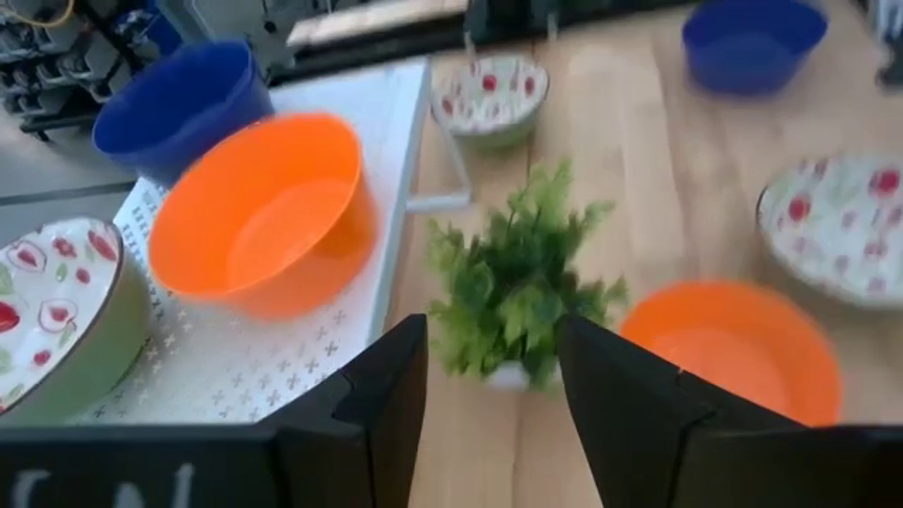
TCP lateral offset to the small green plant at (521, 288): Right: 0.02 m
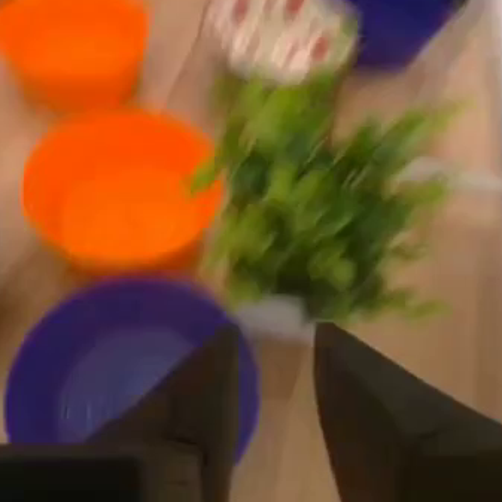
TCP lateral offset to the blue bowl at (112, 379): Left: 0.08 m
